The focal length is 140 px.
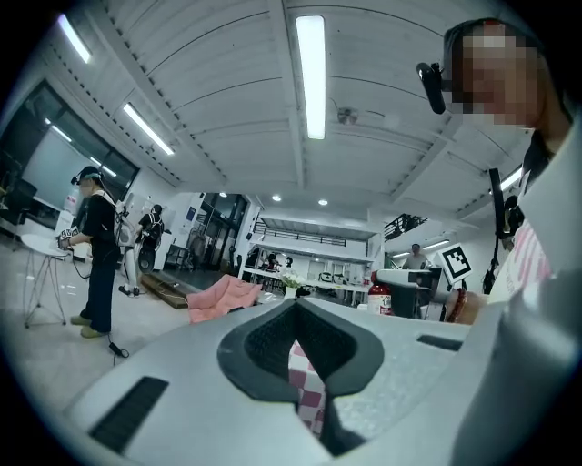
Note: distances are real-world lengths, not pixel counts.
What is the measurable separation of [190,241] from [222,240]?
7.476ft

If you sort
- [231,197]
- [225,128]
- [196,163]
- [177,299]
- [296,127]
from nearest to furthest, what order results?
[296,127], [225,128], [177,299], [196,163], [231,197]

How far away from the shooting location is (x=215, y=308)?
146.4 cm

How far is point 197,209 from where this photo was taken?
4590 millimetres

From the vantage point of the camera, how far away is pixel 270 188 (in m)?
2.998

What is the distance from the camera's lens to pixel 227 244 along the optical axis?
6994mm

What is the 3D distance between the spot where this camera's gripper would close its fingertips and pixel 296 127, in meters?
1.894

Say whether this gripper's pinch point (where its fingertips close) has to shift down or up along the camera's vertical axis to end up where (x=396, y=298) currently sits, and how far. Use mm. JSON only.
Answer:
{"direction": "down", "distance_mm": 67}

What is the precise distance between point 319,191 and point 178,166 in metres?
3.646

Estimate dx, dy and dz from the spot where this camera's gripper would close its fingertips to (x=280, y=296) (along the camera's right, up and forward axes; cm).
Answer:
(-20.7, -107.3, 215.5)

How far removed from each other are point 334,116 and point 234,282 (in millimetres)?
2565

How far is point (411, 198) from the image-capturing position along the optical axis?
240.8 cm

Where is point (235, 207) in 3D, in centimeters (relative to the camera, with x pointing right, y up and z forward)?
(-327.8, 142.9, 752.9)

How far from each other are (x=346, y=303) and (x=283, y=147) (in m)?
5.340

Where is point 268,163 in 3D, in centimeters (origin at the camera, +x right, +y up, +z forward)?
(-44.6, 131.5, 246.0)

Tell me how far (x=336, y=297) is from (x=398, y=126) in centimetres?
644.6

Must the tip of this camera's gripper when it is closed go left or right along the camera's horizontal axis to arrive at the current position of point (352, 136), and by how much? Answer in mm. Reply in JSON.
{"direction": "right", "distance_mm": 831}

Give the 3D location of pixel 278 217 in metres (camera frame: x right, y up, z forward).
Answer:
(-0.209, 0.219, 2.155)

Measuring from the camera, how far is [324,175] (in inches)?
98.79

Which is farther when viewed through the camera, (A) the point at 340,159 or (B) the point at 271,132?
(A) the point at 340,159

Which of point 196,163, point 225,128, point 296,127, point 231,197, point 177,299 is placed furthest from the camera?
point 231,197

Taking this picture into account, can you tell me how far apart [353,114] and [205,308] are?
2.634m

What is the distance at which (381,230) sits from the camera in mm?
1857

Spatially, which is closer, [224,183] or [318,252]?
[318,252]

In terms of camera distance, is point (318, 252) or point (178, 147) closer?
point (318, 252)

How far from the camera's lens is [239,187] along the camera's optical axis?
3.133 metres

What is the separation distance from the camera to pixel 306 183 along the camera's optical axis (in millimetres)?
2867
